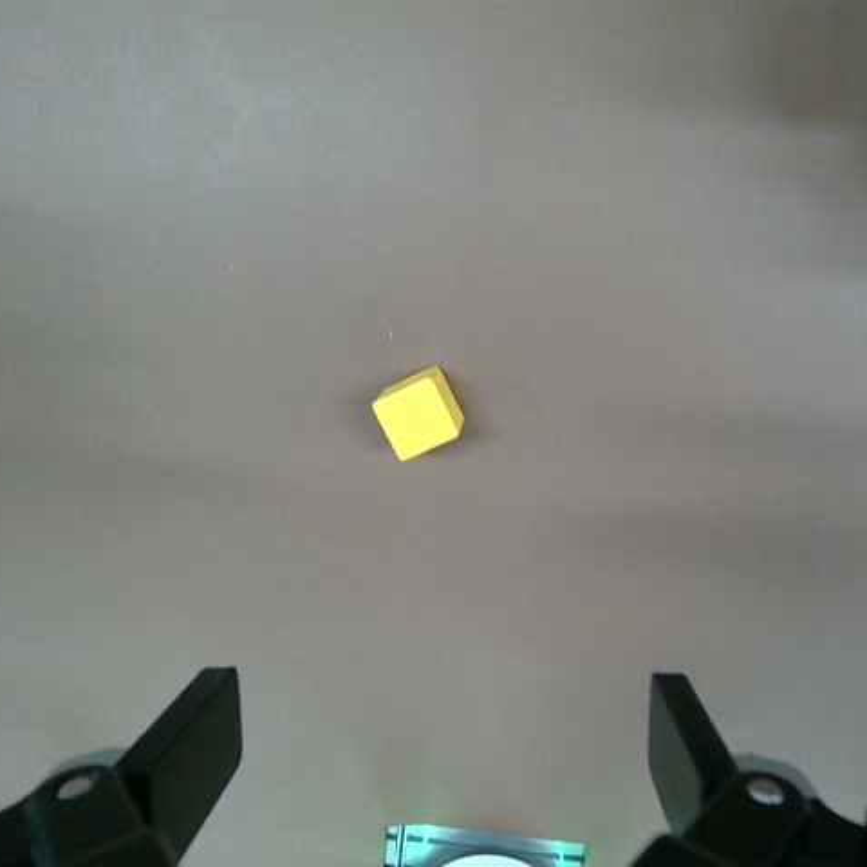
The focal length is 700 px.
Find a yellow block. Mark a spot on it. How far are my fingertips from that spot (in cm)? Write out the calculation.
Where the fingertips would meet: at (451, 690), depth ≈ 16.4 cm
Yellow block: at (418, 414), depth ≈ 50.9 cm
Forward = object depth − fingertip depth = 50.9 − 16.4 = 34.5 cm
Right of the fingertips ≈ -4.7 cm
Down from the fingertips ≈ -7.6 cm
Straight-line distance = √(forward² + right² + down²) = √(34.5² + (-4.7)² + (-7.6)²) = 35.6 cm
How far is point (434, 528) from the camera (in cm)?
59.1
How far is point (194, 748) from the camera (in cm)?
12.7
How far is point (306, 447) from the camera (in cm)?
57.6
